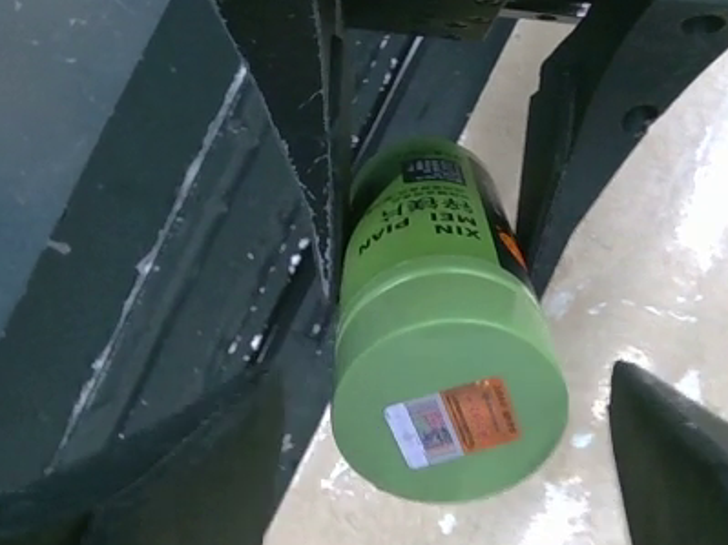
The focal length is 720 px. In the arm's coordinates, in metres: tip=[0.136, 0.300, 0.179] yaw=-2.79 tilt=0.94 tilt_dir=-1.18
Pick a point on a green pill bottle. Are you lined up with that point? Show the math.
Green pill bottle: pixel (451, 390)
Spot straight below the gripper: (445, 377)
Gap right in the picture: about 0.001 m
Gap up in the picture: about -0.003 m
Picture right, in the arm's axes = (cos(yaw), sin(yaw)) = (cos(-2.79), sin(-2.79)) = (-0.939, -0.344)
Picture up, in the arm's axes = (-sin(yaw), cos(yaw)) = (0.344, -0.939)
Move = gap right * picture right + gap up * picture up = 0.001 * (-0.939, -0.344) + (-0.003) * (0.344, -0.939) = (-0.002, 0.002) m
Target = tip + move = (0.136, 0.300) + (-0.002, 0.002) = (0.134, 0.302) m
Distance to move = sqrt((-0.002)^2 + 0.002^2) = 0.003 m
Lined up (within 0.02 m)? 0.003 < 0.02, so yes
